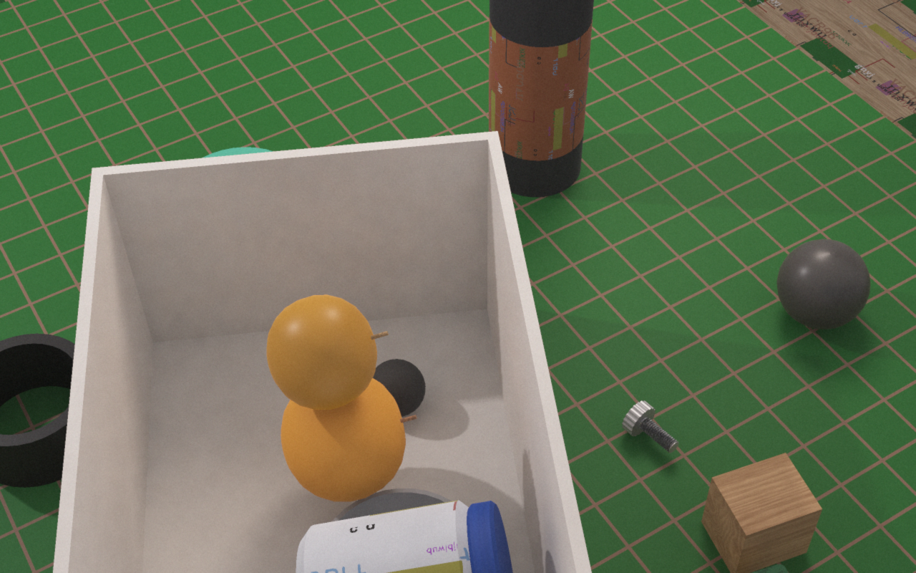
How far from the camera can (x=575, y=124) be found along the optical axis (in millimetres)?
1005

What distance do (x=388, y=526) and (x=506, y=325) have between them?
0.605ft

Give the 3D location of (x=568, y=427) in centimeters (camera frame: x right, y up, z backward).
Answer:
(7.6, -9.7, -89.4)

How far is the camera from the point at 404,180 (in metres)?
0.86

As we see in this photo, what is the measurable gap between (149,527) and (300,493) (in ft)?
0.32

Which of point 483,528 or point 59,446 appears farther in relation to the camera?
point 59,446

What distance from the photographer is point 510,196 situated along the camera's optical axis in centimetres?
80.3

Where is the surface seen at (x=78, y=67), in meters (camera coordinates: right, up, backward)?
(-0.339, 0.196, -1.162)

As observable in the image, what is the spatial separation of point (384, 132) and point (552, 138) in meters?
0.17

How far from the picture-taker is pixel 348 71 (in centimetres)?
115.4

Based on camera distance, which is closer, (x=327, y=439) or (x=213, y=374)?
(x=327, y=439)

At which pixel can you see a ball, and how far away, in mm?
(402, 383), 871 mm

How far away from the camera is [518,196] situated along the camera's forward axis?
1.04 meters

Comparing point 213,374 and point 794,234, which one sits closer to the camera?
point 213,374

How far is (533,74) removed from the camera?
95.1 centimetres

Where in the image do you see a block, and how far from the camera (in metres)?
[760, 514], 0.786 metres

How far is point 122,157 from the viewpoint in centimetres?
108.3

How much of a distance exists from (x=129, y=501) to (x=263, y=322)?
0.613ft

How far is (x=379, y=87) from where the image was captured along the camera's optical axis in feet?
3.73
